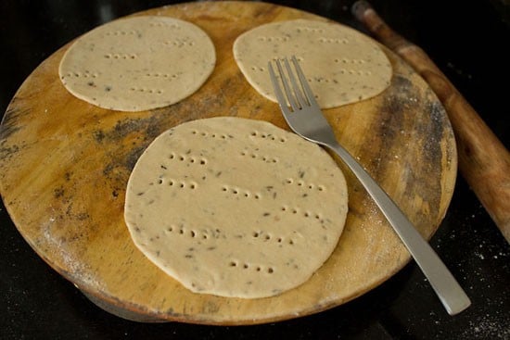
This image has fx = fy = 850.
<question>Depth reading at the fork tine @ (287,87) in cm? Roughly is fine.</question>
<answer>roughly 51 cm</answer>
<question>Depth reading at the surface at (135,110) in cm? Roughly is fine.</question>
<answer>roughly 50 cm</answer>
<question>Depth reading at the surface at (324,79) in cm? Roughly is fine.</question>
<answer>roughly 53 cm</answer>
